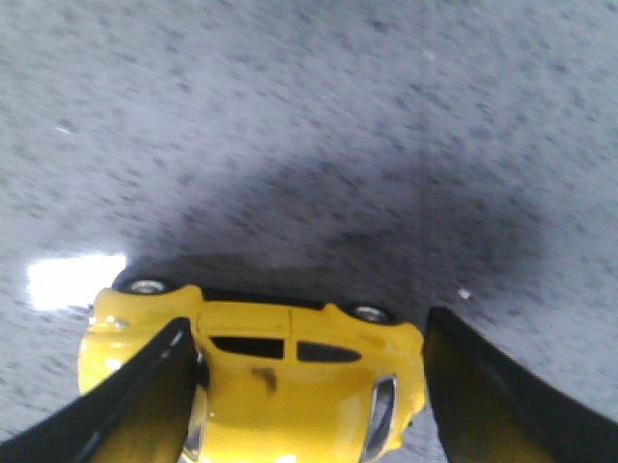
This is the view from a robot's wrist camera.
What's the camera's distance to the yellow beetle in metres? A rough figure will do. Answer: 0.11 meters
